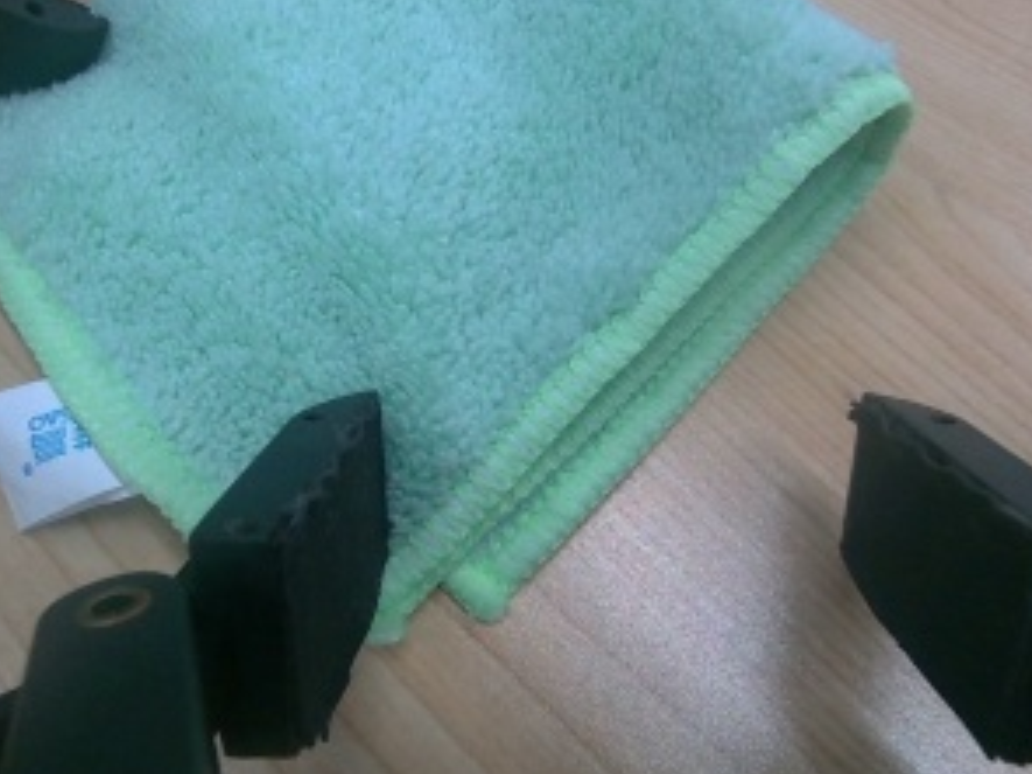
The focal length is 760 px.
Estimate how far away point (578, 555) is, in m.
0.106
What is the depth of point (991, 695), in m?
0.068
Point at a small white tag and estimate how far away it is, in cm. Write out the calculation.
Pixel: (54, 478)
Endpoints: (20, 385), (76, 514)
Span in the image = √((76 − 20)² + (514 − 385)²) = 141 px
Actual span ≈ 1.9 cm
Distance = focal length × actual span ÷ span in the image = 760 × 1.9 ÷ 141 = 10.2 cm
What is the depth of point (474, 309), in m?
0.096
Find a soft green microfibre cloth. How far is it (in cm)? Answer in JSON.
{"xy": [474, 197], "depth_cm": 10.2}
